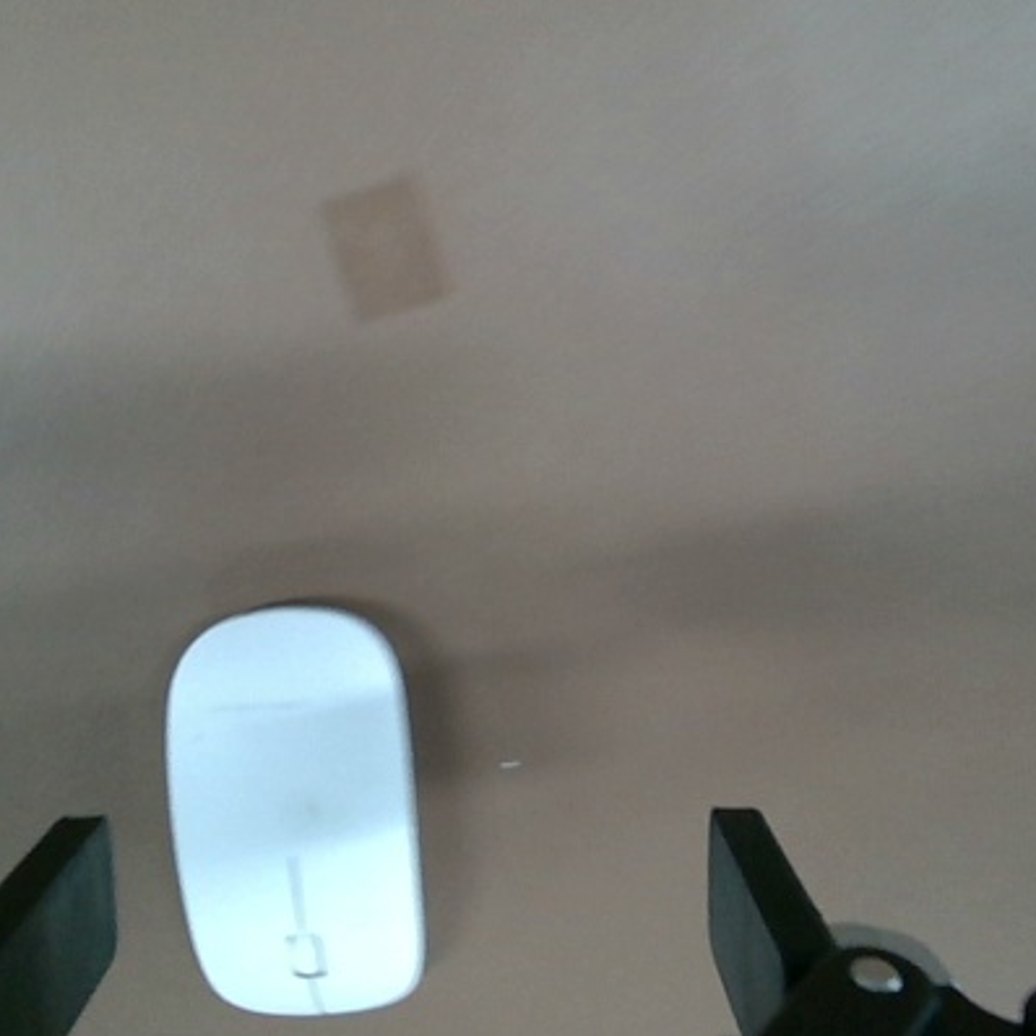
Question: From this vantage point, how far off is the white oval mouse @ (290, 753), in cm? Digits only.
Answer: 25.6

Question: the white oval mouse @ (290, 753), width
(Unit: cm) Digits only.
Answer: 6.2

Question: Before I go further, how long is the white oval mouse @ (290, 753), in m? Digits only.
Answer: 0.112

